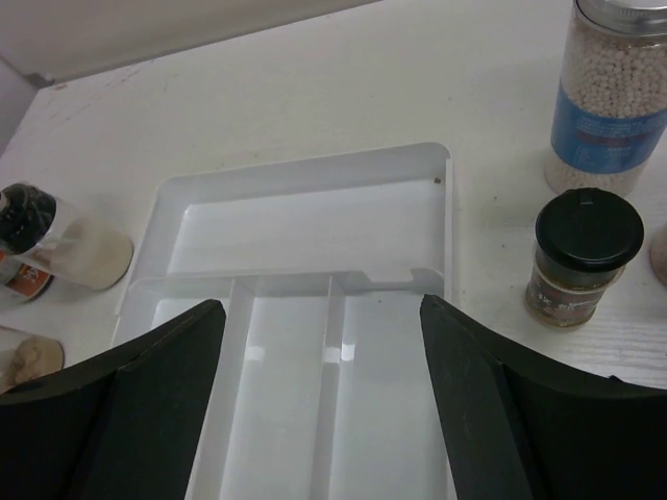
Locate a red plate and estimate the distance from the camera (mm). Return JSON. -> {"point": null, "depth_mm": null}
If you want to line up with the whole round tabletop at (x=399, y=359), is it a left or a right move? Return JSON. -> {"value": null}
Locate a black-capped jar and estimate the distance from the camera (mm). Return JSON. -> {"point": [584, 256], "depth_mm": 171}
